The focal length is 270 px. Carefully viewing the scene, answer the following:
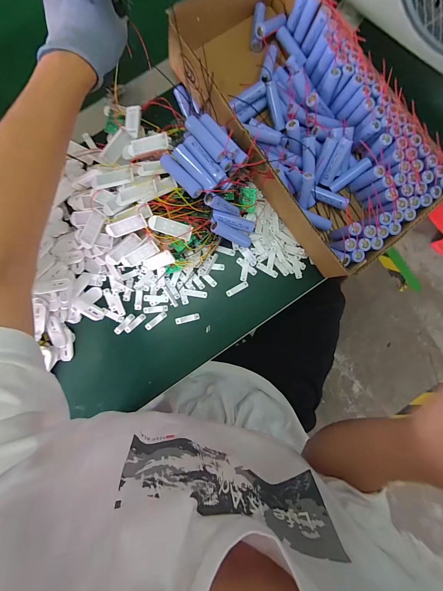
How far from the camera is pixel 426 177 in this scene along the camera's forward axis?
37.8 cm

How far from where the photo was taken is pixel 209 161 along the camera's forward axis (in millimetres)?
348

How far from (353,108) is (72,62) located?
37.1 centimetres

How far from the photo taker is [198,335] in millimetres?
432

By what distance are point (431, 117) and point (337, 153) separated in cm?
29.6

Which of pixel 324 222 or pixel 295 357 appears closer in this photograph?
pixel 324 222

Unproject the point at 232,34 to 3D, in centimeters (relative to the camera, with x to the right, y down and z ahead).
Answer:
(1.8, -40.9, 42.8)

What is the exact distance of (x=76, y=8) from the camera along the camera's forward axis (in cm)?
28.0

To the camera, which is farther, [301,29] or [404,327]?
[404,327]

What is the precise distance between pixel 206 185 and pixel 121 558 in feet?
1.190

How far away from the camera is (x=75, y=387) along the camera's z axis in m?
0.418

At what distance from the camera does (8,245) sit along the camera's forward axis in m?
0.236

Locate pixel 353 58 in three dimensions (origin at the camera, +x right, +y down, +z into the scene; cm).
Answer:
(18.3, -32.9, 37.9)

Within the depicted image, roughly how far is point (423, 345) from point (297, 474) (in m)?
1.099

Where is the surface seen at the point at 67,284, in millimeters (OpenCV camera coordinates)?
(-227, -17, 404)

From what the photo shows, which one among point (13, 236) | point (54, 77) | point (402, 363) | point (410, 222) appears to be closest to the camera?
point (13, 236)

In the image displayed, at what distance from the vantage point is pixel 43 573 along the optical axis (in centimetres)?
15.2

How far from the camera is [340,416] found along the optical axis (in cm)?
112.6

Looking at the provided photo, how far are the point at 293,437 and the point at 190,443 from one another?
0.885 ft

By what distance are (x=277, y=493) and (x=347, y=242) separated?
327mm

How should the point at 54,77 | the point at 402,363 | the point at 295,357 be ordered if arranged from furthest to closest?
1. the point at 402,363
2. the point at 295,357
3. the point at 54,77

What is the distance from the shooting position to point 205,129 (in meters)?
0.346

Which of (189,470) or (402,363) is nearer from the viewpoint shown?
(189,470)
